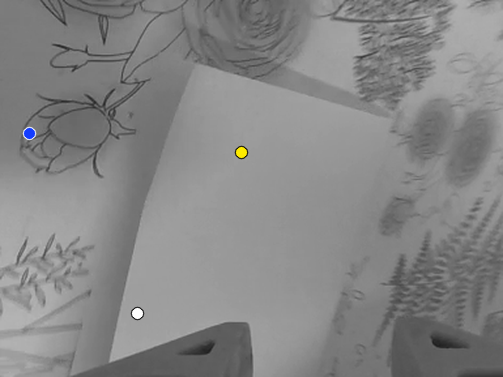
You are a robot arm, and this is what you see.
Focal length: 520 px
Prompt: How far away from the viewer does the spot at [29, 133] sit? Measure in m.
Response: Approx. 0.114 m.

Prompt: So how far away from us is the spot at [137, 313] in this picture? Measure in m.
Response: Approx. 0.138 m.

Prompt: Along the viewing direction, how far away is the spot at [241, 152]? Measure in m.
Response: Approx. 0.134 m.

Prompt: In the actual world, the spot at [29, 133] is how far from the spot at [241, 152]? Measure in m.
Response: Approx. 0.049 m.

